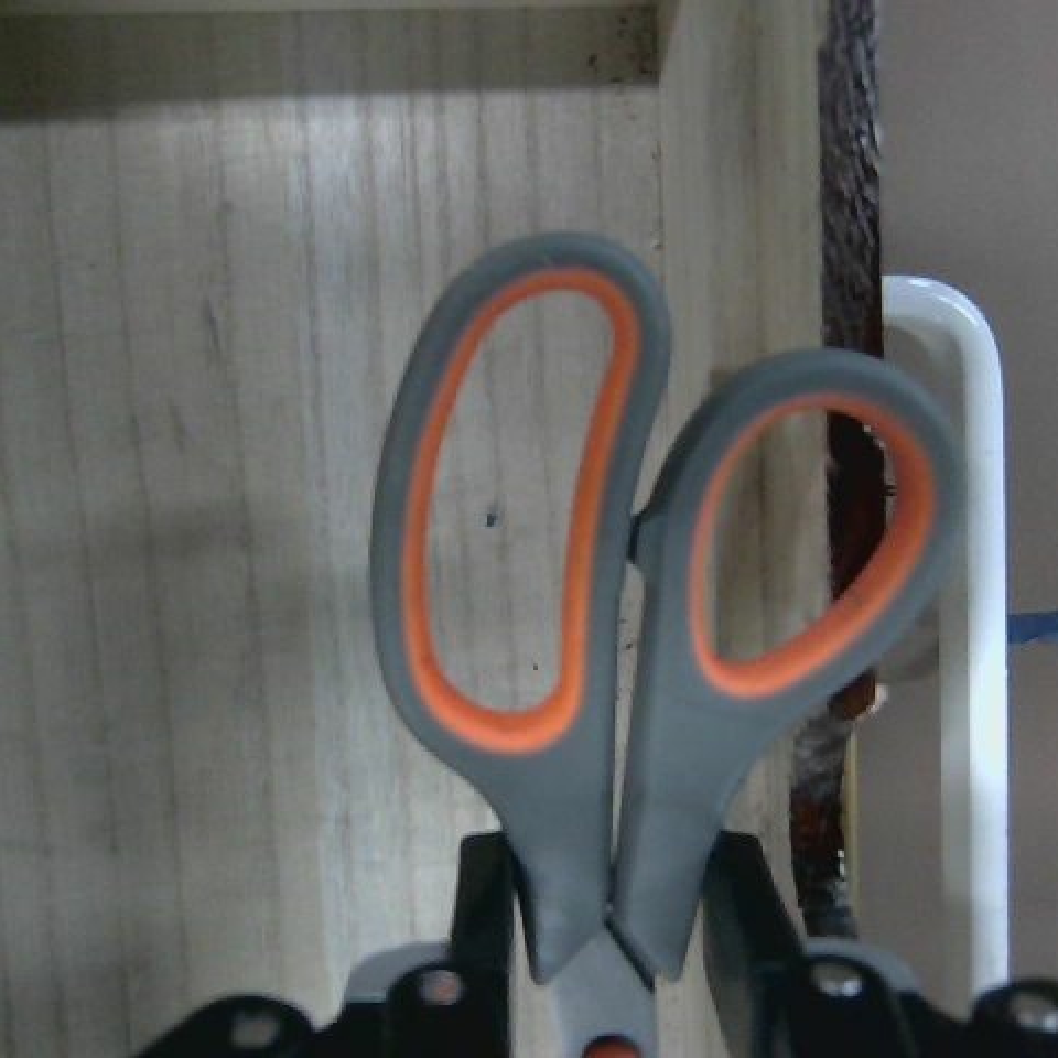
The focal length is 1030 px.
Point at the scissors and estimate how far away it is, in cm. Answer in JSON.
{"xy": [607, 898], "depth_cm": 14.5}
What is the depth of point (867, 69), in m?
0.142
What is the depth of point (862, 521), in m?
0.147
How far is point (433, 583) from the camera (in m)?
0.215
